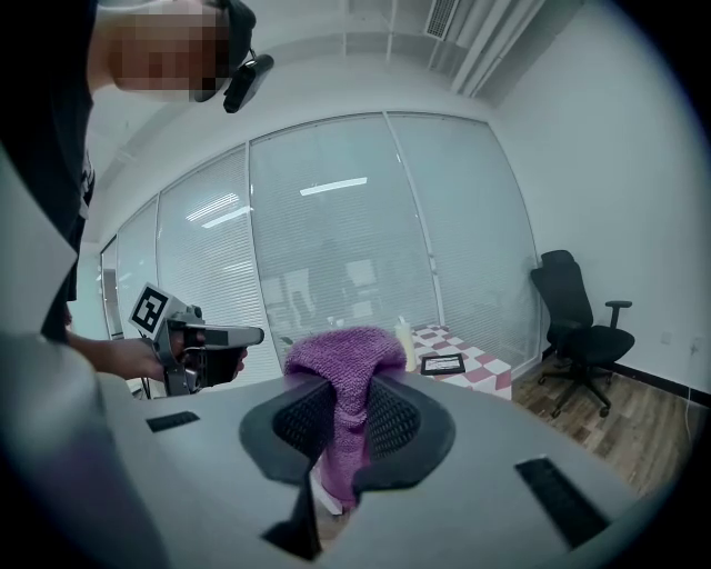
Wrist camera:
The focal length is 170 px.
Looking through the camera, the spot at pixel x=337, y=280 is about 101.8 centimetres away.
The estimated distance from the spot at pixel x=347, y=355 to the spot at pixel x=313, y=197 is 112.3 centimetres.
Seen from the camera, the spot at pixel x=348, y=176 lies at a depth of 101.1 centimetres.
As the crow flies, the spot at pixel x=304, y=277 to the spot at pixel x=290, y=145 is 100.5 centimetres.
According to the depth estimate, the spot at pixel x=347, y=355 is 8.7 centimetres from the camera.
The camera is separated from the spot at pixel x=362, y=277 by 102.1 centimetres.
